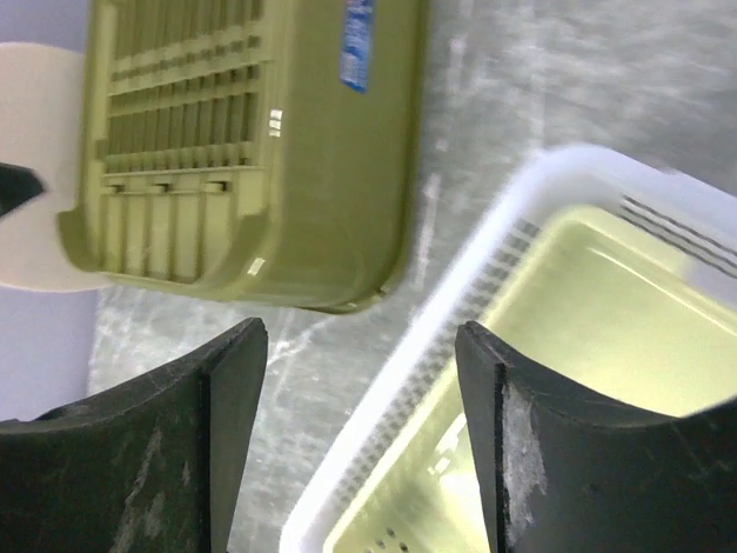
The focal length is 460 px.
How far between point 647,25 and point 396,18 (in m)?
0.178

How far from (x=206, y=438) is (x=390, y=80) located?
326 mm

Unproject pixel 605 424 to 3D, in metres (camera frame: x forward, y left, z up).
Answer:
(0.064, -0.033, -0.021)

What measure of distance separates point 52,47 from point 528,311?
1.517 ft

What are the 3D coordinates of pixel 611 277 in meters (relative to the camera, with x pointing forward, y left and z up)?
(0.310, -0.166, 0.000)

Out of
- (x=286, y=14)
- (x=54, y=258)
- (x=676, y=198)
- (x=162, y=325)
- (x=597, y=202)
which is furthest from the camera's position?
(x=162, y=325)

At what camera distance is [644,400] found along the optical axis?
30.1 centimetres

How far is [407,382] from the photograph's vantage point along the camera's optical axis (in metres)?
0.280

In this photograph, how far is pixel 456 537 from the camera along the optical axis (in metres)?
0.368

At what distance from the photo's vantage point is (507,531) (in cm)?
9.9

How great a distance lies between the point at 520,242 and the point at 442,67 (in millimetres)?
210

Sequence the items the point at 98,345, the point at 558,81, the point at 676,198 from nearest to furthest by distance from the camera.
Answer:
the point at 676,198
the point at 558,81
the point at 98,345

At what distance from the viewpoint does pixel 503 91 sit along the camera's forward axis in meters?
0.358

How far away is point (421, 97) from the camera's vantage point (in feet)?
1.297

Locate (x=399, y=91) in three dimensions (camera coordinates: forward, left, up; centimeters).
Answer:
(36.7, -2.5, 14.8)

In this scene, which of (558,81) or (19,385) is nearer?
(558,81)

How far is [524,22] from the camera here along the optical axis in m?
0.350

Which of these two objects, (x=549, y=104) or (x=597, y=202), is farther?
(x=549, y=104)

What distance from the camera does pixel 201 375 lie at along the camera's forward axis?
95mm

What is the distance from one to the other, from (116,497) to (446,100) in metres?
0.380

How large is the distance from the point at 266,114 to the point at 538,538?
270mm

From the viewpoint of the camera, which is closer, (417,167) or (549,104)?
(549,104)

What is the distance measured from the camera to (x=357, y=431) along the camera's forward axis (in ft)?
0.971
